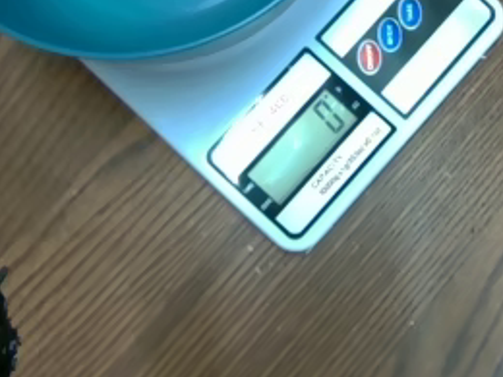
Q1. I'm curious how wide the display is.
A1. 21 mm

Q2. Tell me how long the display is, end to end.
A2. 52 mm

